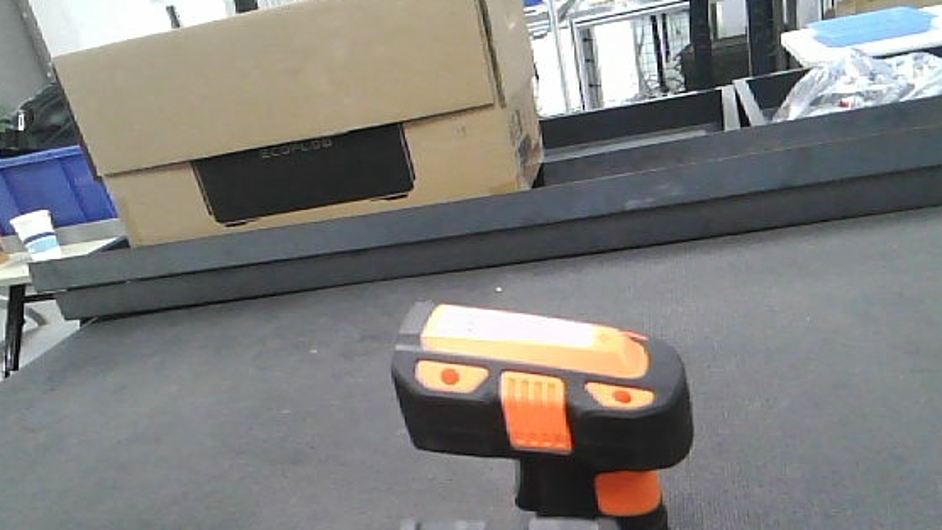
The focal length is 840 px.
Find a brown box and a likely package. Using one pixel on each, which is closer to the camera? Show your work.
Brown box: pixel (380, 97), depth ≈ 89.2 cm
Likely package: pixel (854, 80), depth ≈ 149.8 cm
Compare the depths: 89.2 < 149.8
Closer to the camera: brown box
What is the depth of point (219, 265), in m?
0.975
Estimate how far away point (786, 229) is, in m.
0.833
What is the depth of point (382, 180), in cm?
93.8
